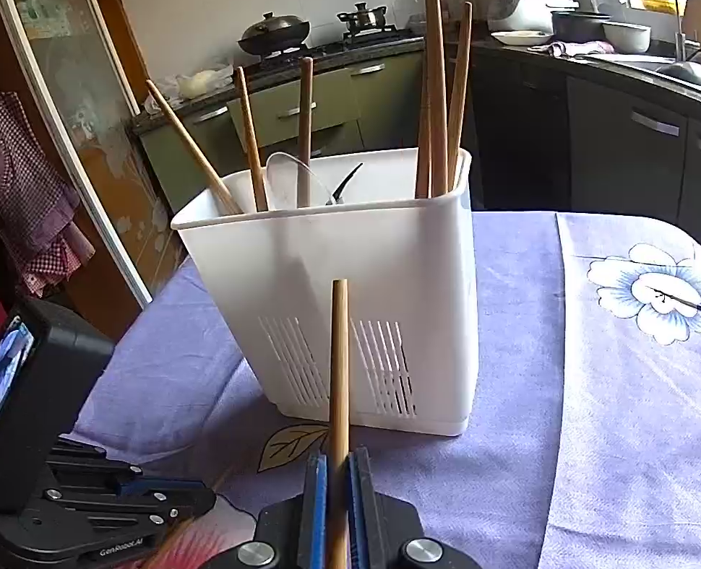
The camera sees the point at x=433, y=521 at a depth of 21.0 cm.
Ranking the point at x=449, y=1 and the point at x=84, y=245 by depth, the farther comes out as the point at x=449, y=1.
The distance from the camera to the point at x=529, y=514 comes out to 19.9 cm.
Measured from the camera, the point at x=101, y=523 is 15.1 cm away.
Comparing the point at x=182, y=409 and the point at x=231, y=289, the more distant object is the point at x=182, y=409.
The Euclidean distance from the point at x=433, y=521 to the point at x=182, y=409 measures 21.5 cm.
